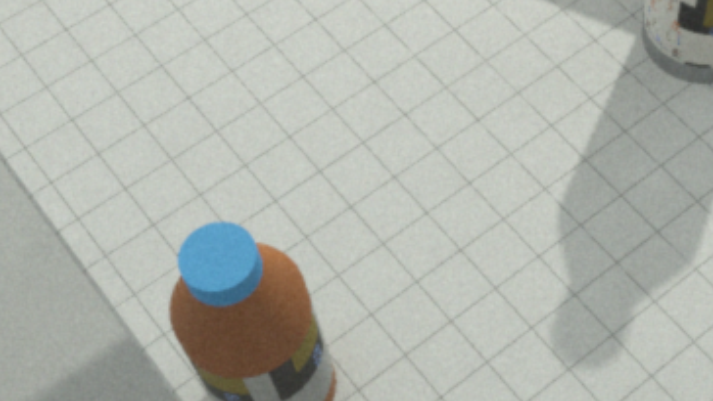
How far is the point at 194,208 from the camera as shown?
2.178 feet

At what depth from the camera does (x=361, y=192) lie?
65.7cm

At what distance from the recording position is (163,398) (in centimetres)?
139.0

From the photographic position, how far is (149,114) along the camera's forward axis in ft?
2.29
